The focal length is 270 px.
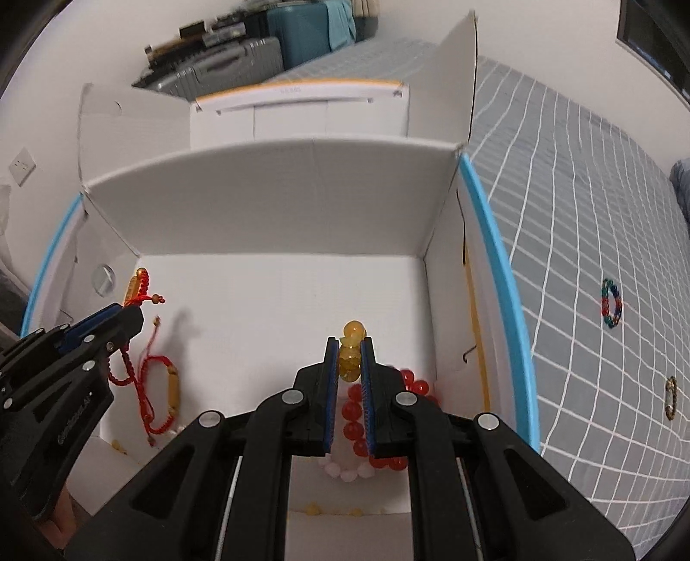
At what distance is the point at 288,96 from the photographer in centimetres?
31.0

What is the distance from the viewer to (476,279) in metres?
0.126

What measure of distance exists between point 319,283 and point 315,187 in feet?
0.282

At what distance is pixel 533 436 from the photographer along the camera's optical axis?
6.7cm

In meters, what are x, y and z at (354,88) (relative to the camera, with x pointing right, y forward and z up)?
(0.003, 0.308, 0.276)

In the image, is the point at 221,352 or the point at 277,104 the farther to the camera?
the point at 277,104

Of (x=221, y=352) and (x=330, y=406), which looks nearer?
(x=330, y=406)

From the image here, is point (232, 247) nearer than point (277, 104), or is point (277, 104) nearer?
point (232, 247)

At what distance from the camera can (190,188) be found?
170 mm

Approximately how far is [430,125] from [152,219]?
0.280 metres

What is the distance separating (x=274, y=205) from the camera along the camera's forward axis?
7.52 inches

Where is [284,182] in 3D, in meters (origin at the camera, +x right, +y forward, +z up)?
(-0.047, 0.172, 0.068)

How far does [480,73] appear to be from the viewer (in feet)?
1.955

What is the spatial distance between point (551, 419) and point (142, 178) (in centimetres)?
40.3

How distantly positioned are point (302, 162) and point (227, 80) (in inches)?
27.11

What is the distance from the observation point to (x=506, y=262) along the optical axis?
0.104m

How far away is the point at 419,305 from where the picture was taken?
0.220 metres

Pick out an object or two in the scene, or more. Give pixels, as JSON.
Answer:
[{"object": "yellow bead bracelet", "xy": [351, 354]}]
